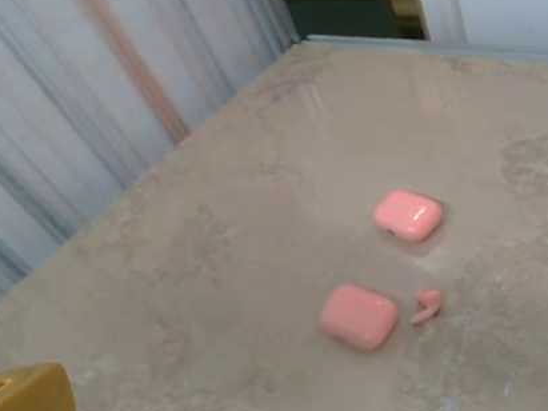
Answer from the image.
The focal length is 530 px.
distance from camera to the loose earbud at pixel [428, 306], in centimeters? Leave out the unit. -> 39.5
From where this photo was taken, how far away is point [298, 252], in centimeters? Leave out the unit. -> 51.0
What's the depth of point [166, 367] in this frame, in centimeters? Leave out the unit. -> 47.8
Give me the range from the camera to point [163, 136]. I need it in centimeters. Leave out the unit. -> 83.5
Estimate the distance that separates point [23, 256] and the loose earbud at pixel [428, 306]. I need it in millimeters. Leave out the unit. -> 578
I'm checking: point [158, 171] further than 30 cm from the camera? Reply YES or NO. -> YES
